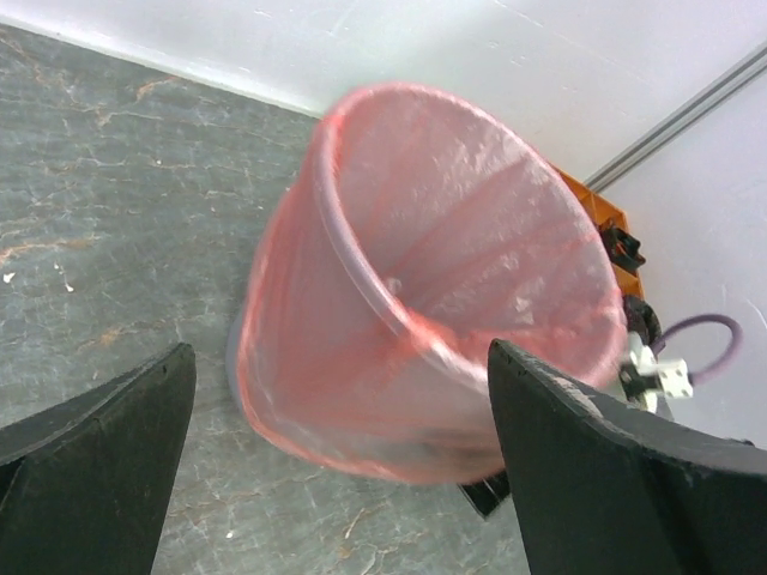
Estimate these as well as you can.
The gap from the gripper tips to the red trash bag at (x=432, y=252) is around 33.1 centimetres.
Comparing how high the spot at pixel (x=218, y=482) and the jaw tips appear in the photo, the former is lower.
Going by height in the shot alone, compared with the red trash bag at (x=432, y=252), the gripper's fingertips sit lower.
